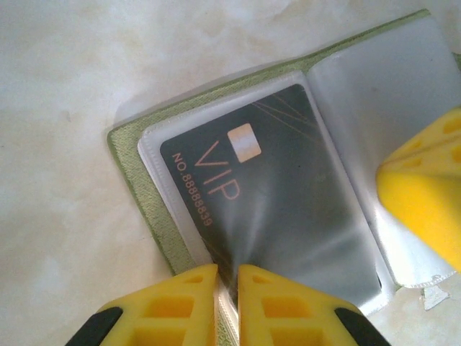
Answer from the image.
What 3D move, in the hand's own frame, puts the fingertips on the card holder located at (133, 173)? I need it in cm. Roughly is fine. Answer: 3 to the left, 3 up, 1 forward
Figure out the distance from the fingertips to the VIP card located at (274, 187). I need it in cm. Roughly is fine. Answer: 3
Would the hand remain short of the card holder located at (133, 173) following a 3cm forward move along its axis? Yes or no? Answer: no
